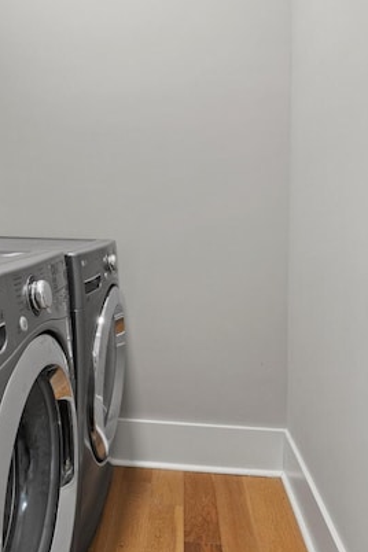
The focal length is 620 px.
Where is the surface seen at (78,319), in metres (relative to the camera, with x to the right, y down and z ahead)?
(-0.27, 0.10, 1.55)

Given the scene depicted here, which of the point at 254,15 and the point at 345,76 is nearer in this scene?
the point at 345,76

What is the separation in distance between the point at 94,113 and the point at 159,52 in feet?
1.10

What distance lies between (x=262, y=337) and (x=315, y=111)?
2.94ft

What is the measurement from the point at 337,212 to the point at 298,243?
574mm

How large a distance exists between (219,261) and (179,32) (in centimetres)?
87

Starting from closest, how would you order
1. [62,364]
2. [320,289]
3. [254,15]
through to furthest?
[62,364] < [320,289] < [254,15]

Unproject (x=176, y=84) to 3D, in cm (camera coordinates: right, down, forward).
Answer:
(-3, -72, 227)

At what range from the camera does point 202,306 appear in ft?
7.79

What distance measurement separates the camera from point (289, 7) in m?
2.24

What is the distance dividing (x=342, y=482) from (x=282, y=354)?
86cm

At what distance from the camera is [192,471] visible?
2.42m

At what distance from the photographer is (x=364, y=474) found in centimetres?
136

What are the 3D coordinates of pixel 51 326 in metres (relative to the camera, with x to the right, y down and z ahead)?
(-0.25, 0.09, 1.14)

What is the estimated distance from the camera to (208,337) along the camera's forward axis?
7.82ft

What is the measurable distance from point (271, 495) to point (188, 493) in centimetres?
28

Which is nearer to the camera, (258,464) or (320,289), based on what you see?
(320,289)

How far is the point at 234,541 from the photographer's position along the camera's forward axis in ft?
6.35

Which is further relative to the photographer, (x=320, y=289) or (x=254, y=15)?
(x=254, y=15)

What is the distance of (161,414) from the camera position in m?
2.41

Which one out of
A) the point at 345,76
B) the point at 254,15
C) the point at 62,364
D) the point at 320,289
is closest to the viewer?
the point at 62,364

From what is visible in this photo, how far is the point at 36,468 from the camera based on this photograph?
1243 mm

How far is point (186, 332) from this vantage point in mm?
2384
